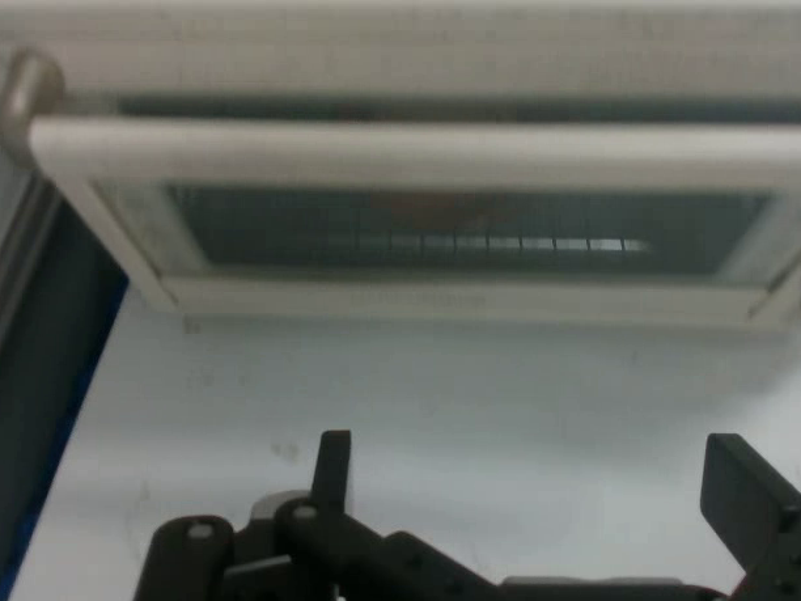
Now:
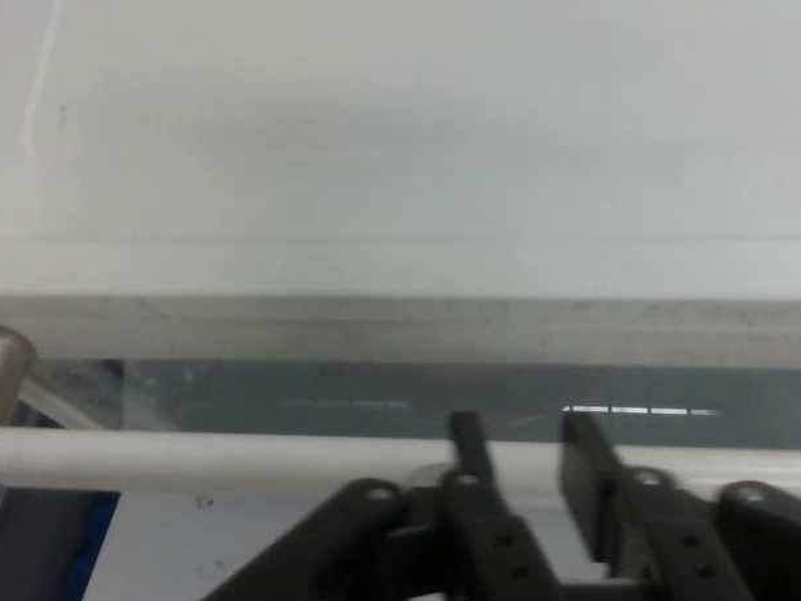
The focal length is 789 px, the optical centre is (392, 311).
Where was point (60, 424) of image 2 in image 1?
[73, 194]
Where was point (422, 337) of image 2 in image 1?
[390, 58]
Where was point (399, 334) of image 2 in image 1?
[372, 55]
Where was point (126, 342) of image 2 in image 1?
[142, 69]
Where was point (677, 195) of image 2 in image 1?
out of view
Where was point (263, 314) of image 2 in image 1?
[259, 31]
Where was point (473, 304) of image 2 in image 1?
[432, 16]
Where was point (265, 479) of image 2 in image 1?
[263, 158]
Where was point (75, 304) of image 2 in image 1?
[102, 21]
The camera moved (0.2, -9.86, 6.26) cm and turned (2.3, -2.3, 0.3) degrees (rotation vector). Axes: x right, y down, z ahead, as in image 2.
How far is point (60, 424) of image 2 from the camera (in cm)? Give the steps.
In image 1: (73, 194)
Lens distortion: small
Corrected for the turn = (73, 194) rotated by (-2.3, 2.3, -0.3) degrees = (110, 229)
Parallax in y = 229 − 424 = -195 px
Pixels from centre = 229 − 311 = -82 px
Depth = (focal length × move down − pixels from centre × move ahead) ÷ parallax = (789 × (-9.86) − (-82) × 6.26) ÷ (-195) = (-7779.54 − (-513.32)) ÷ (-195) = -7266.22 ÷ (-195) = 37.3 cm
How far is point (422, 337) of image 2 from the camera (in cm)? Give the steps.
In image 1: (390, 58)
Lens distortion: small
Corrected for the turn = (390, 58) rotated by (-2.3, 2.3, -0.3) degrees = (420, 92)
Parallax in y = 92 − 337 = -245 px
Pixels from centre = 92 − 311 = -219 px
Depth = (focal length × move down − pixels from centre × move ahead) ÷ parallax = (789 × (-9.86) − (-219) × 6.26) ÷ (-245) = (-7779.54 − (-1370.94)) ÷ (-245) = -6408.6 ÷ (-245) = 26.2 cm
